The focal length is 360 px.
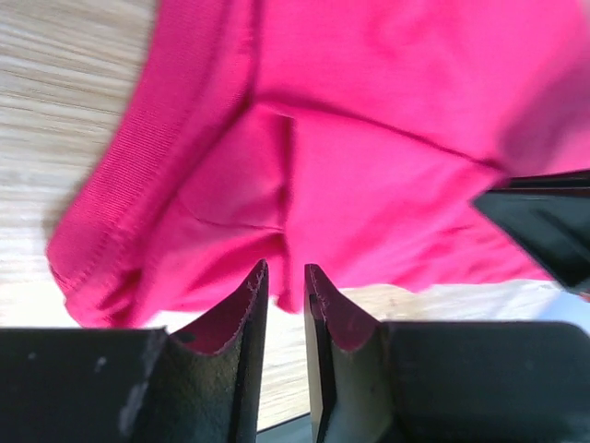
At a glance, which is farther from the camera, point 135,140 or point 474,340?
point 135,140

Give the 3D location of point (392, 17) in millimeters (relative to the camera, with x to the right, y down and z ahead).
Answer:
(37, -79, 137)

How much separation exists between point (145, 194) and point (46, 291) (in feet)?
0.202

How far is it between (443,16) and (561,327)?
151 millimetres

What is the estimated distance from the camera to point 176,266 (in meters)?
0.155

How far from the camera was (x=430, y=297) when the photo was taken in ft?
1.214

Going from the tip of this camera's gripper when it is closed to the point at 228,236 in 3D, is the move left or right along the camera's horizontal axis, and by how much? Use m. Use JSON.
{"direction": "left", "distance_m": 0.027}

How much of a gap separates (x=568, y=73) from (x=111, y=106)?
0.261 metres

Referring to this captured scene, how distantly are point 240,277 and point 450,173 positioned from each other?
141mm

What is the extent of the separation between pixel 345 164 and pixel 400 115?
0.036 meters

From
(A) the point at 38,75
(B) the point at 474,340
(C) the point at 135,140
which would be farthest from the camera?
(C) the point at 135,140

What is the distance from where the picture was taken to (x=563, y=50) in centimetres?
20.4

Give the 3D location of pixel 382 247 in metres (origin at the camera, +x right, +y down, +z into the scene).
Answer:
(0.055, 0.015, 0.230)

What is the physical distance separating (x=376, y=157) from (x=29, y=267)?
0.516 feet

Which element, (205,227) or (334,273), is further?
(334,273)

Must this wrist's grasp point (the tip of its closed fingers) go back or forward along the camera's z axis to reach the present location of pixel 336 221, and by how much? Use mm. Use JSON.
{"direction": "forward", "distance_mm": 50}

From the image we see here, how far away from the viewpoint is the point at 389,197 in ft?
0.689

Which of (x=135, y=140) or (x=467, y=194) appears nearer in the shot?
(x=135, y=140)

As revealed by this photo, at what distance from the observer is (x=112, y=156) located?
12.7 cm

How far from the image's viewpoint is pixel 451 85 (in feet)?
0.574

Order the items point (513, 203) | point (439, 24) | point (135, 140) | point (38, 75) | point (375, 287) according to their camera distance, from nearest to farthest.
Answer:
point (38, 75), point (135, 140), point (439, 24), point (513, 203), point (375, 287)

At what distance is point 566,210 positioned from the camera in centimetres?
21.1

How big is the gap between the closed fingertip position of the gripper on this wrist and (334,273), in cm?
8.3

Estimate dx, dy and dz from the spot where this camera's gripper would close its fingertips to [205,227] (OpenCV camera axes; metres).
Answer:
(-0.036, -0.017, 0.006)

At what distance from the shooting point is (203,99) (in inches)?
5.00

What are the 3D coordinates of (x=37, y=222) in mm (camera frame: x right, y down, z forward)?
(-94, 0, 130)

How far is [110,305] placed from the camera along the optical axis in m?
0.158
